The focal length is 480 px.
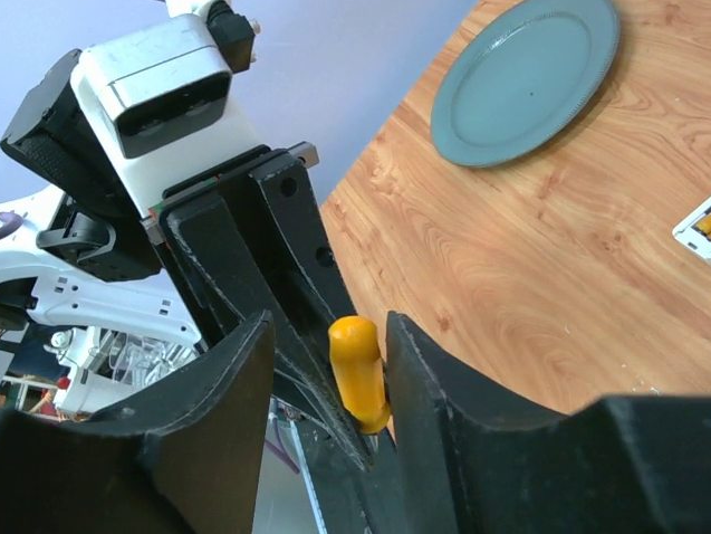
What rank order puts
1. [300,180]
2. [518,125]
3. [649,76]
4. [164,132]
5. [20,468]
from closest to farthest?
[20,468], [164,132], [300,180], [649,76], [518,125]

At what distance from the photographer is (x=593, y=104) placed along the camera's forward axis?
0.467 metres

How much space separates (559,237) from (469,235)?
10.2 centimetres

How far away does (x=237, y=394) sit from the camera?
90 millimetres

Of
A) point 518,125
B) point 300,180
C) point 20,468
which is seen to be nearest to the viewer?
point 20,468

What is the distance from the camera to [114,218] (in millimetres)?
271

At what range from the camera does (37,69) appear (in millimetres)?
578

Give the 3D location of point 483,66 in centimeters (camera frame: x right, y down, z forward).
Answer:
(15.5, -24.4, 58.8)

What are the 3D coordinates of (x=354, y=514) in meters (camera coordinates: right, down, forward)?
(-0.002, 0.248, 0.480)

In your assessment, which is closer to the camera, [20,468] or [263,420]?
[20,468]

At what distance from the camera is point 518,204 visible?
19.13 inches

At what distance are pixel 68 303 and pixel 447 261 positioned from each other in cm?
39.5

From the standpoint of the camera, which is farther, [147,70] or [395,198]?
[395,198]

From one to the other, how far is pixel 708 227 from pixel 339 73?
1.733 ft

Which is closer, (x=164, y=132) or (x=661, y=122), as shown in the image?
(x=164, y=132)

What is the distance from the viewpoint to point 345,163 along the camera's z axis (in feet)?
2.623

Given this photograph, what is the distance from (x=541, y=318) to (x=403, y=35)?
1.606 ft

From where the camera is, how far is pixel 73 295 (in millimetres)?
466

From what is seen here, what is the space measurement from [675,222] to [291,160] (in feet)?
1.062

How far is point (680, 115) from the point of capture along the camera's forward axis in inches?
15.77

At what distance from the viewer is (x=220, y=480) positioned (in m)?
0.077

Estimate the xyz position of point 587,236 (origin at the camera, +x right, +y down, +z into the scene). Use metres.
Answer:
(0.199, -0.026, 0.421)

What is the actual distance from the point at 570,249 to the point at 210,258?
34.7cm
